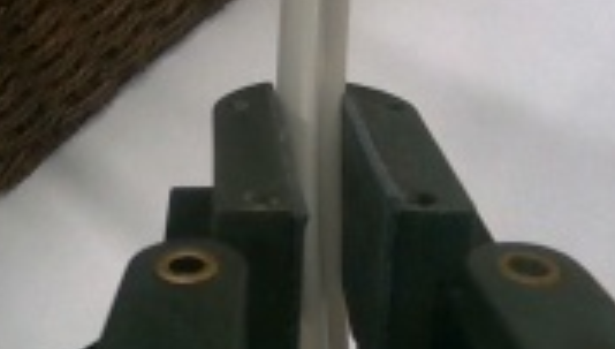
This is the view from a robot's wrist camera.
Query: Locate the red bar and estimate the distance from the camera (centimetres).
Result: not in this picture
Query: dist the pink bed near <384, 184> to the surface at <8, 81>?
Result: not in frame
